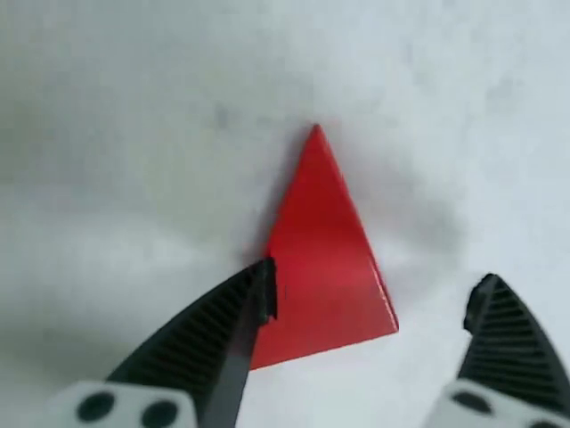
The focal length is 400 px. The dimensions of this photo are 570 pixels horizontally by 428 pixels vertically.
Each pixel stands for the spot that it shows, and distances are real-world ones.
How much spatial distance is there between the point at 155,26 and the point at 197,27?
0.43 inches

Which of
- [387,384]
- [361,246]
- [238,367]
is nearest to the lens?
[238,367]

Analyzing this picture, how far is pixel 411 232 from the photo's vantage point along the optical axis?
12.6 centimetres

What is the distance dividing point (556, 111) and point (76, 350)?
0.178m

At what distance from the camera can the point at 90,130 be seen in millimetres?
116

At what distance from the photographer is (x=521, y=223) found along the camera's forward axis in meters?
0.122

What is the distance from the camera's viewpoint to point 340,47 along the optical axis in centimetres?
10.4

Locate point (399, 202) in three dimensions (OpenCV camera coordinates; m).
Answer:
(0.036, -0.002, 0.121)

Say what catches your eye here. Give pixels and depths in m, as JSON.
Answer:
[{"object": "red triangle", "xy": [325, 259], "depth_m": 0.121}]

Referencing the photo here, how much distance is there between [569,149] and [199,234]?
11.0 centimetres

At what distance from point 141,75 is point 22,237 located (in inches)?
2.73

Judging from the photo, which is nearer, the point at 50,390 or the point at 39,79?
the point at 39,79

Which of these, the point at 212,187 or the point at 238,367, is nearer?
the point at 238,367

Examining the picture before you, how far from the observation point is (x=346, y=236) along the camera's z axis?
118 mm

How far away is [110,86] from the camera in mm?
111

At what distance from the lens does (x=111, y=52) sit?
107 millimetres

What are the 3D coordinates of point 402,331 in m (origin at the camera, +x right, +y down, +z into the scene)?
(0.043, 0.043, 0.144)

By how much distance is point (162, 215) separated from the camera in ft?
0.418
